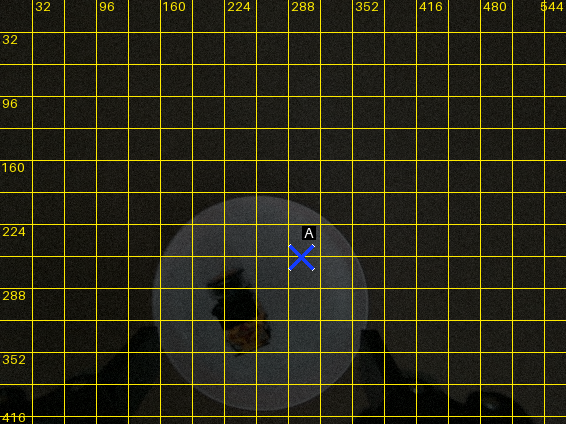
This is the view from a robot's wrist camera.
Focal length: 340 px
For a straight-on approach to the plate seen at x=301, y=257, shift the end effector 3 centimeters right and 0 centimeters up.
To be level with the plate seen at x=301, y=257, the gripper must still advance 14 centimeters.
